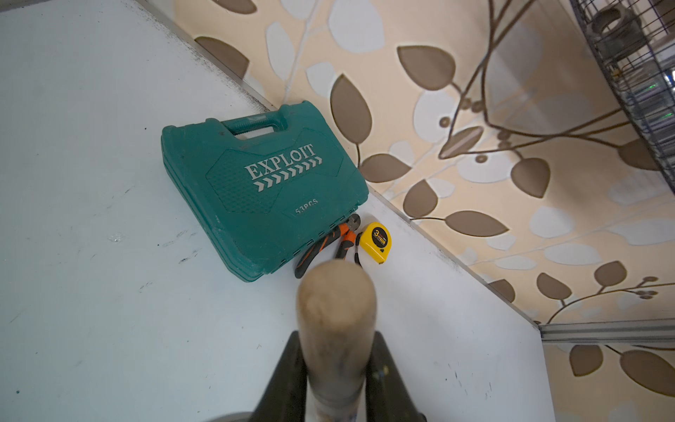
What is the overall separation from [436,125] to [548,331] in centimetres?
63.6

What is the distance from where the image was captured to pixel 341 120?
16.81 inches

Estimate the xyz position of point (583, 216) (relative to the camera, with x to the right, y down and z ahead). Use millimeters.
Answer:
(420, 10, 400)

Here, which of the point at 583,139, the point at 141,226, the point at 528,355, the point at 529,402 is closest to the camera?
the point at 141,226

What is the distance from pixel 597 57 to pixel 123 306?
1.838 feet

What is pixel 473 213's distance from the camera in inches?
18.62

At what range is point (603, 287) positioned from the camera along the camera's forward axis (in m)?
0.488

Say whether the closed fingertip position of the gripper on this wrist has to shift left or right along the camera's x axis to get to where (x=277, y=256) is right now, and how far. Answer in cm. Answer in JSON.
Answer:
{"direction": "left", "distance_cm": 6.7}

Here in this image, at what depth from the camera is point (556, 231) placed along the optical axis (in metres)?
0.436

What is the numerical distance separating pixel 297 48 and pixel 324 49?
0.151 ft

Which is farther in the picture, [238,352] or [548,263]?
[548,263]

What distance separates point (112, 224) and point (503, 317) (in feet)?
2.407

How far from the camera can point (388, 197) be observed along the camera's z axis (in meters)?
0.513

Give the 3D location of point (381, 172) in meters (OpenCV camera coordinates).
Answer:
(0.091, -0.071, 0.477)

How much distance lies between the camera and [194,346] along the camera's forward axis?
0.802ft

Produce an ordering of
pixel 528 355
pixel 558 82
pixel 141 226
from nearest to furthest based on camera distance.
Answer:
1. pixel 141 226
2. pixel 558 82
3. pixel 528 355

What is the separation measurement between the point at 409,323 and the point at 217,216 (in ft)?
1.117

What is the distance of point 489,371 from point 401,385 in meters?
0.548

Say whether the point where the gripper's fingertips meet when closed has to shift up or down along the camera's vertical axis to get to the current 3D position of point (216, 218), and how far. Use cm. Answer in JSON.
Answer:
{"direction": "up", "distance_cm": 4.2}

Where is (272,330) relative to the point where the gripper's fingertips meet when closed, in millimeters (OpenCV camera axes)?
(-78, 87, 193)

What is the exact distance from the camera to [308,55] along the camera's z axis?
14.57 inches

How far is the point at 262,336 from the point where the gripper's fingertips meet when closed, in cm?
22.4

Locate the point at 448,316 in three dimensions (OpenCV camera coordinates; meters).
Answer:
(0.219, 0.194, 0.459)

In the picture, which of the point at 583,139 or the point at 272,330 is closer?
the point at 272,330

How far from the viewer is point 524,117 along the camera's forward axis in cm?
32.9

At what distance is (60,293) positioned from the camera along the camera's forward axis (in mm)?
211
